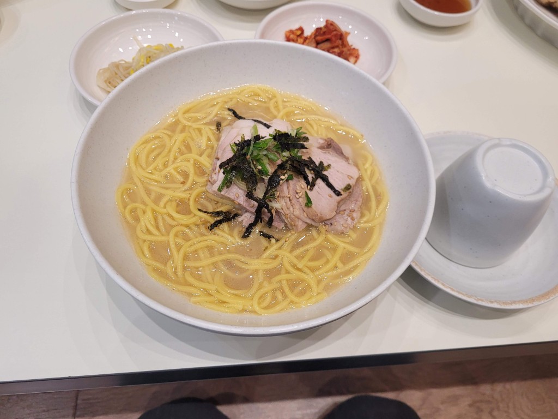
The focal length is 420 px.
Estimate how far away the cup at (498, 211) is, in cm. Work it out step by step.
Opposite edges: (490, 138), (490, 267)
True size ≈ 9.0 cm
Apparent size = 267 - 138 = 129 px
Distance from the camera = focal length × true size / apparent size = 420 × 9.0 / 129 = 29.3 cm
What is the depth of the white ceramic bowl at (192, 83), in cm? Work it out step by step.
Opposite edges: (70, 187), (434, 187)
True size ≈ 25.4 cm
Apparent size = 434 - 70 = 364 px
Distance from the camera = focal length × true size / apparent size = 420 × 25.4 / 364 = 29.3 cm
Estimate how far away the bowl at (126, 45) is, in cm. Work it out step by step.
Opposite edges: (75, 88), (202, 20)
True size ≈ 12.9 cm
Apparent size = √((202 - 75)² + (88 - 20)²) = 144 px
Distance from the camera = focal length × true size / apparent size = 420 × 12.9 / 144 = 37.6 cm
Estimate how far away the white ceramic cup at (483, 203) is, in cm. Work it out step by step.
Opposite edges: (490, 139), (490, 267)
True size ≈ 9.0 cm
Apparent size = 267 - 139 = 128 px
Distance from the camera = focal length × true size / apparent size = 420 × 9.0 / 128 = 29.5 cm
